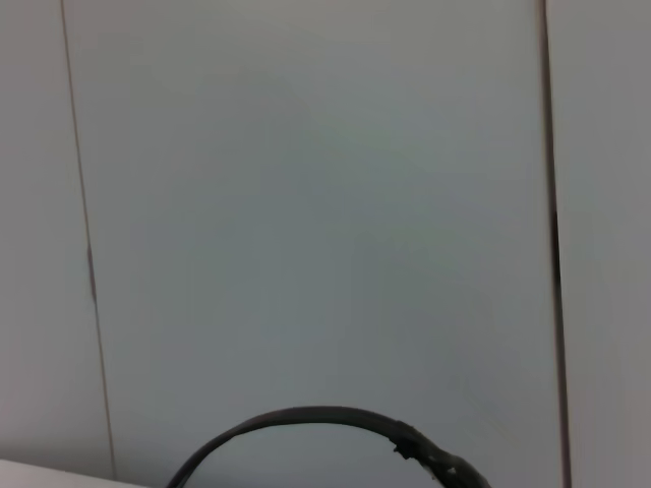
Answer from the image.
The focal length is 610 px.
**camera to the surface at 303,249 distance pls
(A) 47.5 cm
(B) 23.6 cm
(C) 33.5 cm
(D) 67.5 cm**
(A) 47.5 cm

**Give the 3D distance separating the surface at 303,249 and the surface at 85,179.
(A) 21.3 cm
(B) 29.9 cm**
(A) 21.3 cm

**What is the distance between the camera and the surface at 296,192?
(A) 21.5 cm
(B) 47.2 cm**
(B) 47.2 cm

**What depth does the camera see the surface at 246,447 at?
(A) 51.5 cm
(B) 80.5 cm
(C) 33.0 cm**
(A) 51.5 cm

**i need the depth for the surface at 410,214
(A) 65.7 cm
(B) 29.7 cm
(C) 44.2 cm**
(C) 44.2 cm

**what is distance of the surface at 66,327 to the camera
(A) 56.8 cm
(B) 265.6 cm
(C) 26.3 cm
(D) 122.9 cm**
(A) 56.8 cm

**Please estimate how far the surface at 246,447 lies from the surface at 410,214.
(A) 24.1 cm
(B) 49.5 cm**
(A) 24.1 cm

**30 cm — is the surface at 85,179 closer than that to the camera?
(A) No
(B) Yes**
(A) No

